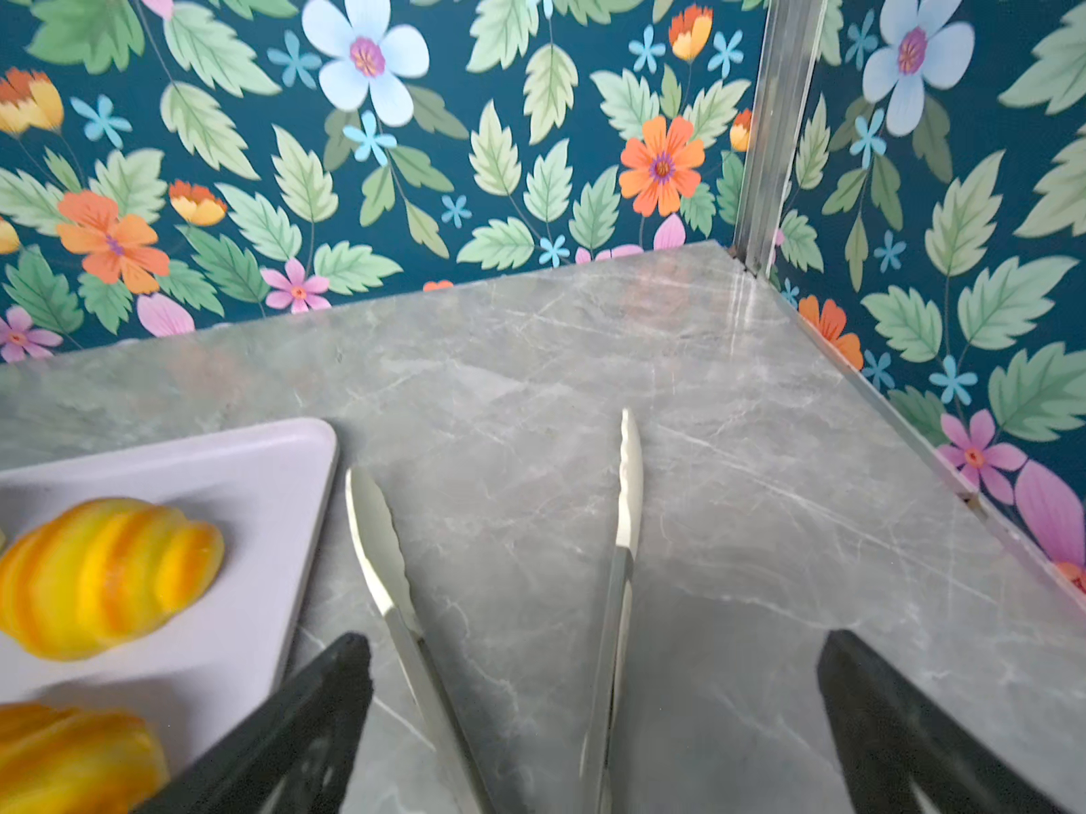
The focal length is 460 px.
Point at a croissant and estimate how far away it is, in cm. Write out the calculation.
Location: (102, 572)
Edge pixels: (68, 510), (140, 636)
Size in pixels = √((140 - 68)² + (636 - 510)²) = 145 px
Real size ≈ 6.5 cm
Distance = focal length · real size / size in pixels = 460 · 6.5 / 145 = 20.6 cm
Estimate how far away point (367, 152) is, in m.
0.40
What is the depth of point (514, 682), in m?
0.20
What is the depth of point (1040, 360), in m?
0.26
